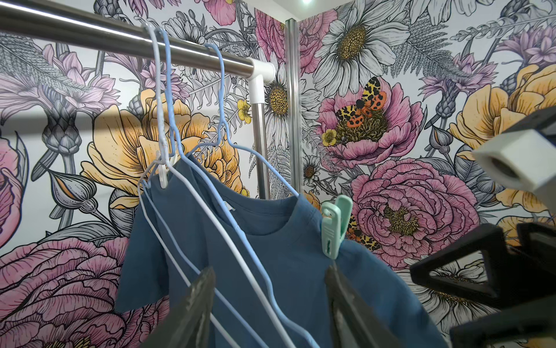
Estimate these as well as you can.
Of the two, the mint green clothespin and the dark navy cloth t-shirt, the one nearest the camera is the mint green clothespin.
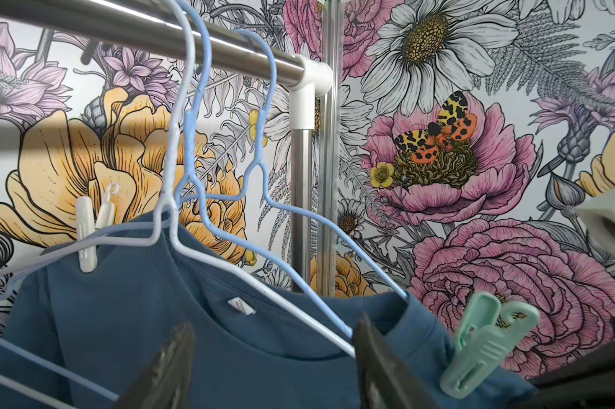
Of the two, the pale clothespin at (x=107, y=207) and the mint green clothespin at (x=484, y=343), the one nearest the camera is the mint green clothespin.
